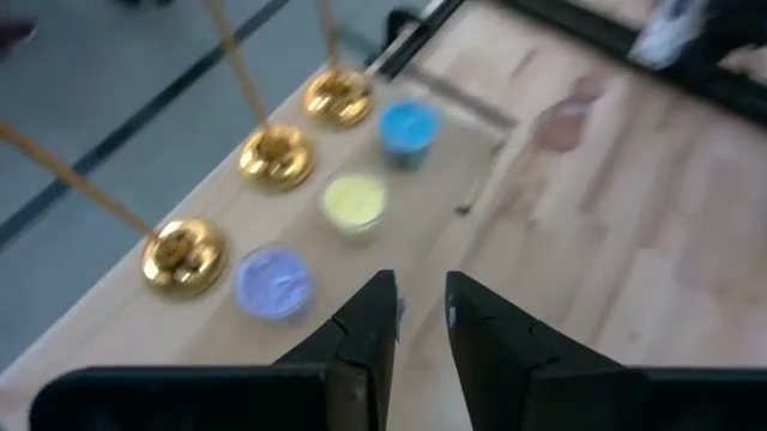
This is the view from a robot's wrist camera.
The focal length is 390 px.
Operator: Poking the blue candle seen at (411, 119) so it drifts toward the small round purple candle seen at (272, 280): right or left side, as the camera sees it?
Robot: right
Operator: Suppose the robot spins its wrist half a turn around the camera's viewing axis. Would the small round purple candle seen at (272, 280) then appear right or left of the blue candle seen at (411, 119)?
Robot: right
